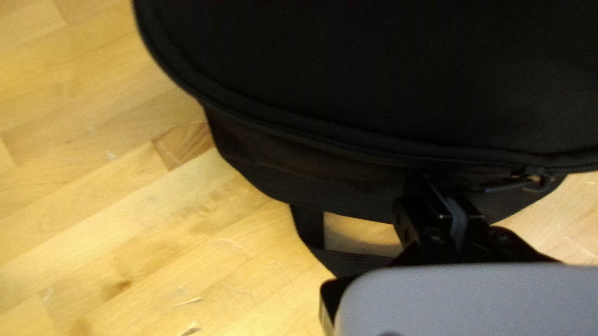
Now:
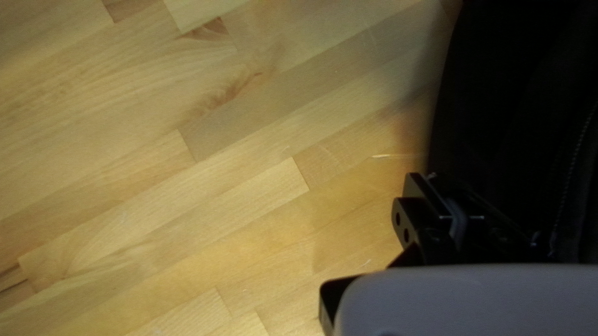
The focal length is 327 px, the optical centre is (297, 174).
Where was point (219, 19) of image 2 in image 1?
out of view
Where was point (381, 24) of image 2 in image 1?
out of view
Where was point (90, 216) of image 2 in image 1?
out of view
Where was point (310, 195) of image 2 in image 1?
[70, 29]
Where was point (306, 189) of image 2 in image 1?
[66, 24]
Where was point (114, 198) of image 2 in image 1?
out of view
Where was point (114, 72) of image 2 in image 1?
out of view
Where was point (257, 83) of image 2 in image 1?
out of view
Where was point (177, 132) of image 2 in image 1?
out of view
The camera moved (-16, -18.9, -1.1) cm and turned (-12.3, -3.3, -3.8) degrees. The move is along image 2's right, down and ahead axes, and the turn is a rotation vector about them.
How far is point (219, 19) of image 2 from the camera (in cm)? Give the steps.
Match in image 1: out of view, so can't triangulate
Depth by eye ≈ 23.3 cm
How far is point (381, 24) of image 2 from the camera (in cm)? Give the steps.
Match in image 1: out of view, so can't triangulate
Depth by eye ≈ 23.9 cm
